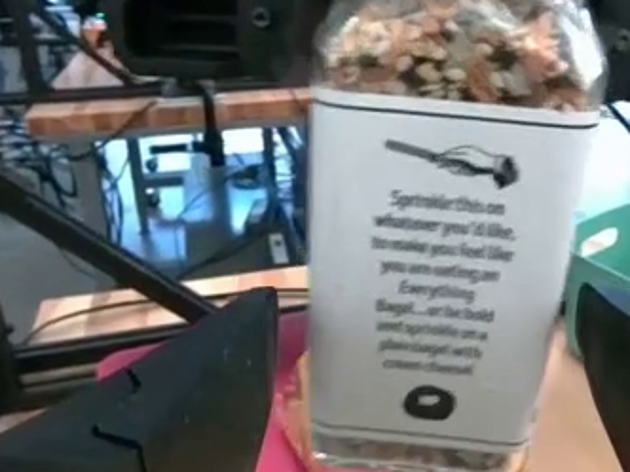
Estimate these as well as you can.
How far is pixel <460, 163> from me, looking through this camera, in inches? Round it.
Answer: The depth is 3 inches.
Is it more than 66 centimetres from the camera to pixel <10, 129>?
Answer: yes
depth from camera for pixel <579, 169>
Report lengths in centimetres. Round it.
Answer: Its depth is about 9 centimetres.
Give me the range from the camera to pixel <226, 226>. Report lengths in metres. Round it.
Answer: Depth: 2.53 metres.
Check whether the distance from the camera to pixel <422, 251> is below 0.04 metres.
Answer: no
